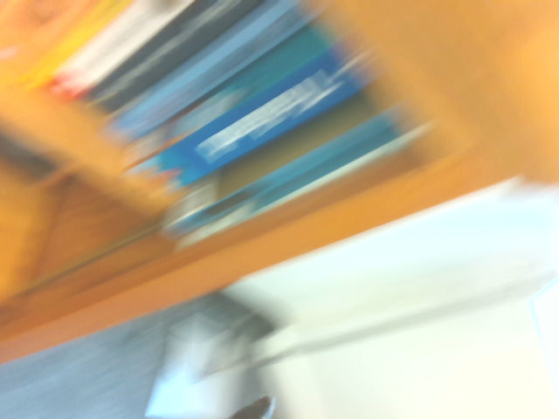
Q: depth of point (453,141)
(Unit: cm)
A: 21.7 cm
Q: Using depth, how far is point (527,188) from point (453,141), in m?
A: 0.038 m
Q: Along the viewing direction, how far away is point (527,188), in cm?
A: 22.2 cm
